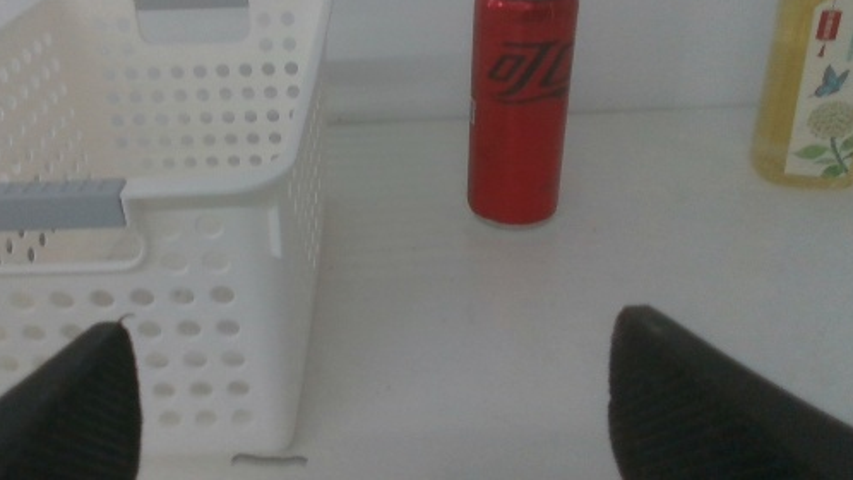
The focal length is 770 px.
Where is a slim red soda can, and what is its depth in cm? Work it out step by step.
Location: (524, 98)
Opposite edges: (472, 91), (567, 101)
Size in pixels = √((567 - 472)² + (101 - 91)²) = 96 px
Real size ≈ 5.4 cm
Distance = focal length · real size / size in pixels = 770 · 5.4 / 96 = 43.3 cm
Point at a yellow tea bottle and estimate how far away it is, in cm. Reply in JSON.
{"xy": [829, 35], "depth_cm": 45.2}
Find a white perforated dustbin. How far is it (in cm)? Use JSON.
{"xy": [213, 206], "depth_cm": 24.9}
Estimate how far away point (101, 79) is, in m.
0.49
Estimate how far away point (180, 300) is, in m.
0.28
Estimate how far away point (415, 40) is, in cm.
60.9
